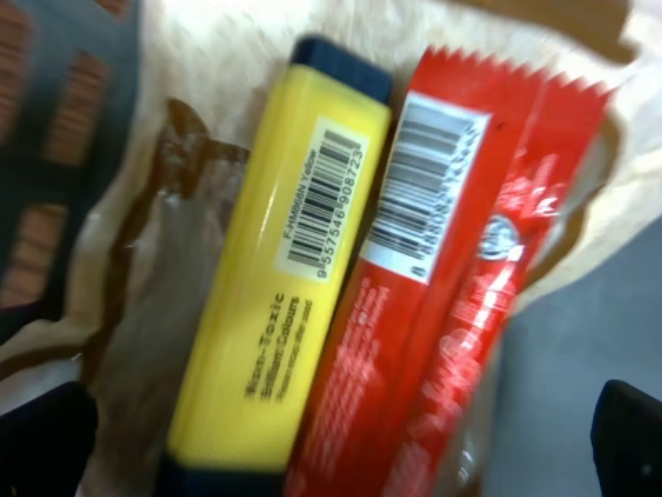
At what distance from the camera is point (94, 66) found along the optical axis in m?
0.104

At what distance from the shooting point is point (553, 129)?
77mm

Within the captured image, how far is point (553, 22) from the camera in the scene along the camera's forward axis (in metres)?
0.086

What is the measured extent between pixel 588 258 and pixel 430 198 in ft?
0.178

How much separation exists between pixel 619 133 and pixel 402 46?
0.164 feet

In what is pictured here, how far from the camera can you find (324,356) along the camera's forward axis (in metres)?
0.090

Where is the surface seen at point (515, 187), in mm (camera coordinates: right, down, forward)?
(32, -11, 78)

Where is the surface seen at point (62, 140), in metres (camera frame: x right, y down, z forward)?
(-0.061, -0.025, 0.102)

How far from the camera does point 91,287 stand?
11.4 centimetres

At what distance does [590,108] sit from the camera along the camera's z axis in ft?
0.251

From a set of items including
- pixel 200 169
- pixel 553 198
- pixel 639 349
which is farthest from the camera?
pixel 639 349

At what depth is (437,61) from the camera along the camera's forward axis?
0.278 feet

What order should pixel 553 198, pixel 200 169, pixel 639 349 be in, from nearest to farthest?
pixel 553 198
pixel 200 169
pixel 639 349

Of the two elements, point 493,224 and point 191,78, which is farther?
point 191,78

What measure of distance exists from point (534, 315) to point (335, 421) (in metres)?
0.072

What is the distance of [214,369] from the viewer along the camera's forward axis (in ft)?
0.274

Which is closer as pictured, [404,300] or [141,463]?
[404,300]

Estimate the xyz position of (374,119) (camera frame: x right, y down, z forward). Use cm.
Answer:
(0.8, -2.5, 8.8)

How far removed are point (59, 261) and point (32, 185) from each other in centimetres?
2.0

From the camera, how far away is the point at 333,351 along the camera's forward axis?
0.089 meters

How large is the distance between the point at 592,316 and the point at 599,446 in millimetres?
48

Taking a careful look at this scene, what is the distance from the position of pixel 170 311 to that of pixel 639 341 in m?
0.131

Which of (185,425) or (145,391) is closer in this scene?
(185,425)
